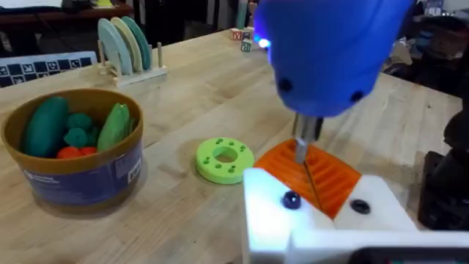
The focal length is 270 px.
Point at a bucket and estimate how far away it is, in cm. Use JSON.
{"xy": [85, 183], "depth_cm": 27.1}
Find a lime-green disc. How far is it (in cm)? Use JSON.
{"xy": [223, 155], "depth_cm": 41.8}
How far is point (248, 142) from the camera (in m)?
0.466
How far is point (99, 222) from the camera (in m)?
0.308
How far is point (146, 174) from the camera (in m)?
0.376
